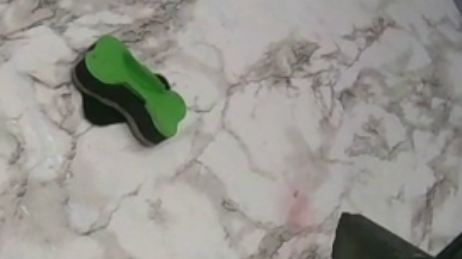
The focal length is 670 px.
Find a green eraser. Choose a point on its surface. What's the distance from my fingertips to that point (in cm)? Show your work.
Where the fingertips would meet: at (136, 230), depth ≈ 14.9 cm
Green eraser: at (109, 74), depth ≈ 40.3 cm
Ahead = object depth − fingertip depth = 40.3 − 14.9 = 25.4 cm
Right of the fingertips ≈ -2.7 cm
Down from the fingertips ≈ -6.2 cm
Straight-line distance = √(ahead² + right² + down²) = √(25.4² + (-2.7)² + (-6.2)²) = 26.3 cm
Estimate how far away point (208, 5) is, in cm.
51.3
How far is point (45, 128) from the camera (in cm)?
38.6
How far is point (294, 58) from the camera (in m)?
0.553
